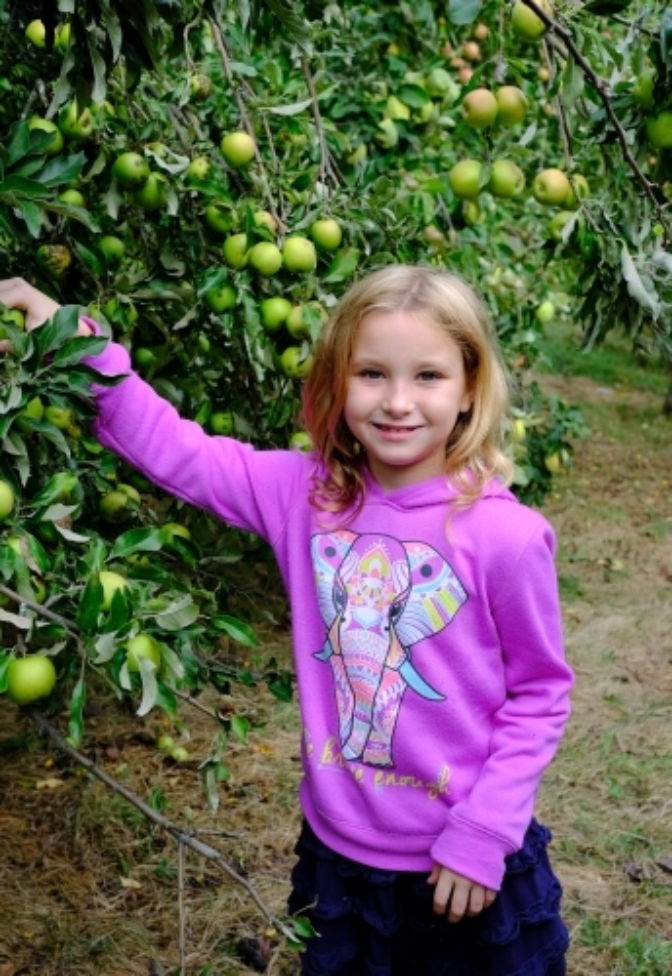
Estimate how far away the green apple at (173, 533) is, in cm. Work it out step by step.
Opposite edges: (160, 533), (190, 533)
Physical size: about 5.1 cm
Apparent size = 190 - 160 = 30 px
Focal length: about 1180 px
Distance from the camera = focal length * physical size / apparent size = 1180 * 5.1 / 30 = 200.6 cm
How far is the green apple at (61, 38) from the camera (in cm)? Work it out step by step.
Opposite edges: (63, 22), (61, 54)
Physical size: about 5.7 cm
Apparent size = sqrt((63 - 61)^2 + (54 - 22)^2) = 32 px
Distance from the camera = focal length * physical size / apparent size = 1180 * 5.7 / 32 = 210.2 cm
